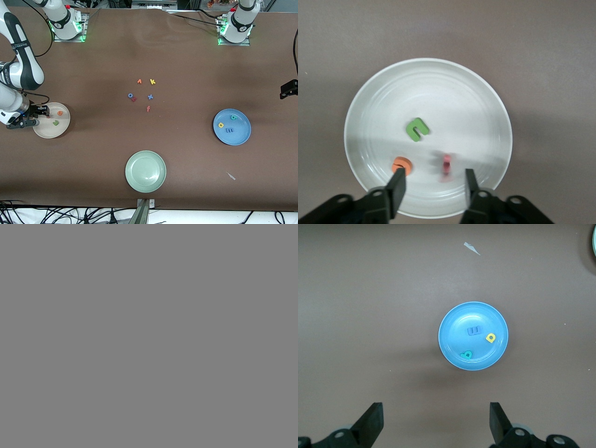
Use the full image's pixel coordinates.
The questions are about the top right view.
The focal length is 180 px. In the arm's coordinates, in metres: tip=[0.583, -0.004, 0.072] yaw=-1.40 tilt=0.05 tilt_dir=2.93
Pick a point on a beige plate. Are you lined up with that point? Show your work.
Beige plate: at (437, 89)
Spot straight below the gripper: (440, 150)
Gap right in the picture ≈ -0.001 m
Gap up in the picture ≈ 0.077 m
Picture right, in the arm's axes = (cos(yaw), sin(yaw)) = (cos(-1.40), sin(-1.40)) = (0.170, -0.985)
Picture up, in the arm's axes = (-sin(yaw), cos(yaw)) = (0.985, 0.170)
Move = gap right × picture right + gap up × picture up = -0.001 × (0.170, -0.985) + 0.077 × (0.985, 0.170) = (0.076, 0.014) m
Goal = tip + move = (0.583, -0.004) + (0.076, 0.014) = (0.659, 0.010) m
Distance to move = √(0.076² + 0.014²) = 0.077 m
Lined up (within 0.02 m)? 0.077 ≥ 0.02, so no
